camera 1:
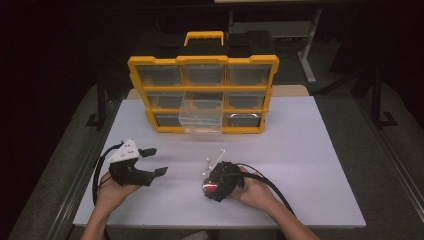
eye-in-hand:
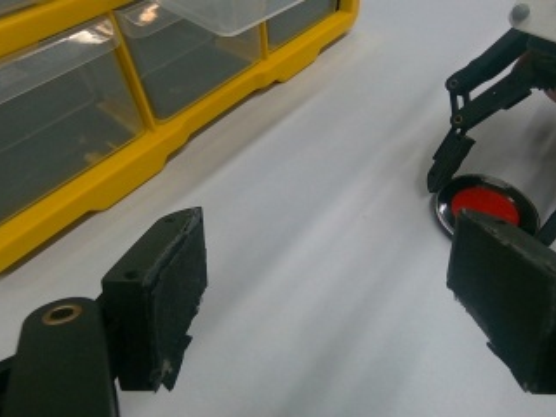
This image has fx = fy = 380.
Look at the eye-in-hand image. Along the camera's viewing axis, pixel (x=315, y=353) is 195mm out.
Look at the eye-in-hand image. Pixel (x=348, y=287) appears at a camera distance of 217mm.
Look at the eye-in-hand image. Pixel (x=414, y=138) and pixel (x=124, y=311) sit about 272mm from each other.
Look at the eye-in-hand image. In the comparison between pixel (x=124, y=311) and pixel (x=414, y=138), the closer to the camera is pixel (x=124, y=311).
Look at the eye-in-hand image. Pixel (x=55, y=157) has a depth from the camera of 232mm.
